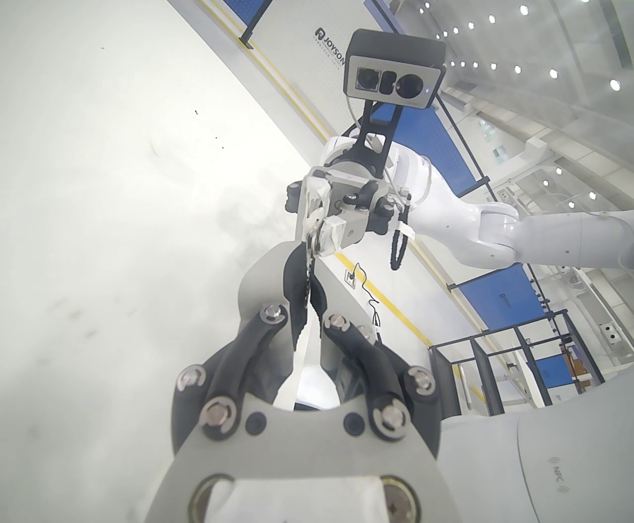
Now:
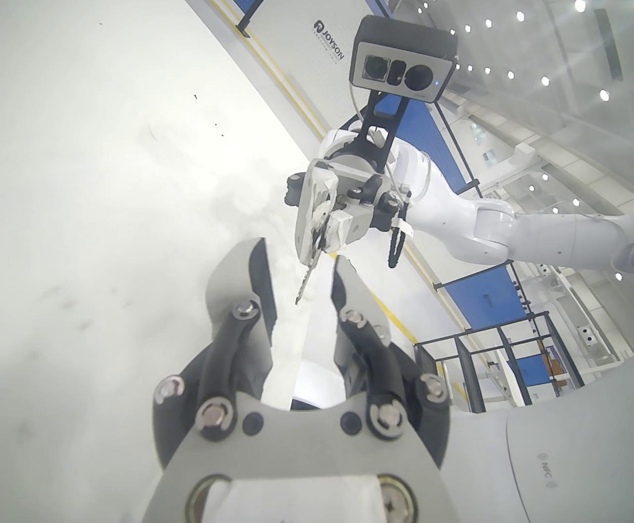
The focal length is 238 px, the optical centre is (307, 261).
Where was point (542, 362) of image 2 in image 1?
[564, 362]
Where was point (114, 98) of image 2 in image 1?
[119, 119]
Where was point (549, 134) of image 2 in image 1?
[560, 127]
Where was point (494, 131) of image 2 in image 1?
[503, 127]
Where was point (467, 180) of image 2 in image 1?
[477, 178]
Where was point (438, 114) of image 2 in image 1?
[444, 113]
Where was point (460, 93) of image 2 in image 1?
[467, 91]
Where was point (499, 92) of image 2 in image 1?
[506, 87]
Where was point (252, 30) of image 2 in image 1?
[255, 41]
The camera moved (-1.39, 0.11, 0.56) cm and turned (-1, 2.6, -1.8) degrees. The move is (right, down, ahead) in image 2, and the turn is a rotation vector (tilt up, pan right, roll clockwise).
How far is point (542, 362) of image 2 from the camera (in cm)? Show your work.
In image 1: (564, 362)
Lens distortion: too large to triangulate
Depth by eye ≈ 380.8 cm
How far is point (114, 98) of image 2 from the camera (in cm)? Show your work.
In image 1: (119, 119)
Lens distortion: too large to triangulate
Depth by eye ≈ 23.2 cm
